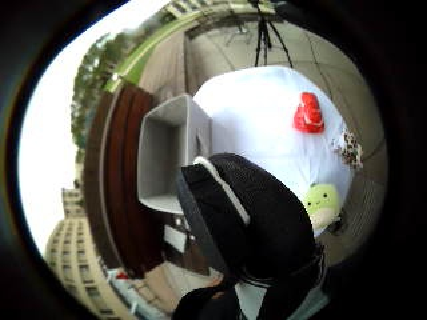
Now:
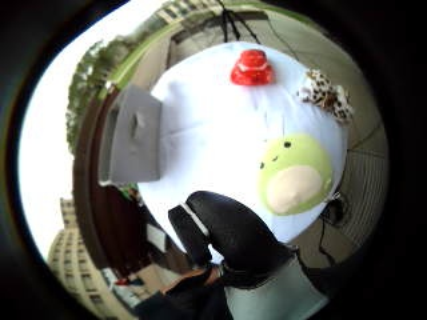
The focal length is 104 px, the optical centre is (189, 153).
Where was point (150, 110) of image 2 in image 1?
[206, 130]
